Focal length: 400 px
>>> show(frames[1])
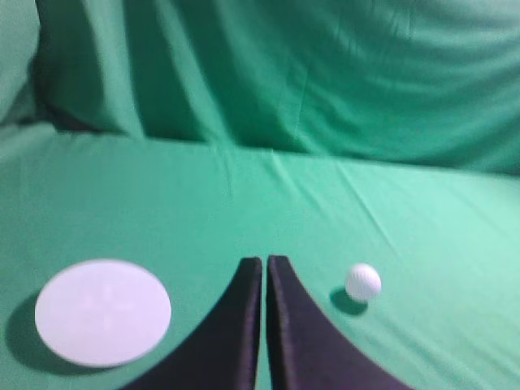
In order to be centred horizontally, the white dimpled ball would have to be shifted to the left.
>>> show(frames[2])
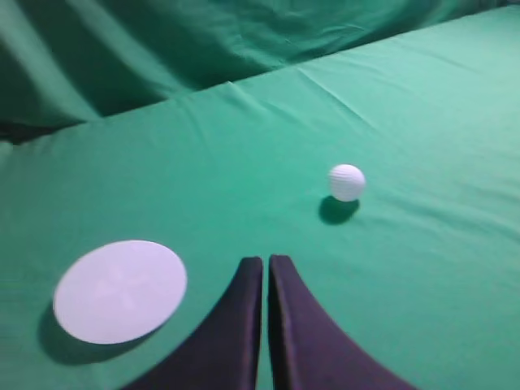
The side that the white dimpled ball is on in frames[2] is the right.
